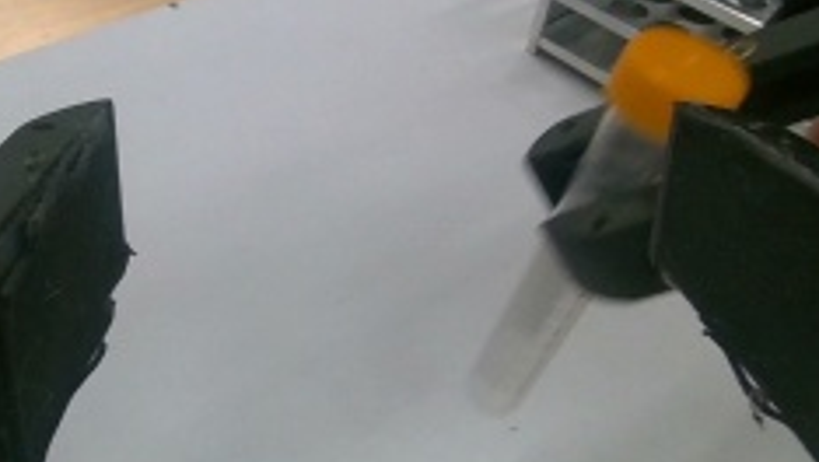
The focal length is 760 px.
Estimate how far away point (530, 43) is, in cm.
40.8
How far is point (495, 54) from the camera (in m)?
0.41
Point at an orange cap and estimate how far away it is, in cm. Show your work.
Pixel: (673, 68)
Edge pixels: (652, 137), (700, 40)
Span in pixels = sqrt((700 - 652)^2 + (137 - 40)^2) = 108 px
True span ≈ 1.9 cm
Depth = focal length * true span / span in pixels = 760 * 1.9 / 108 = 13.4 cm
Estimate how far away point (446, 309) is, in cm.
28.5
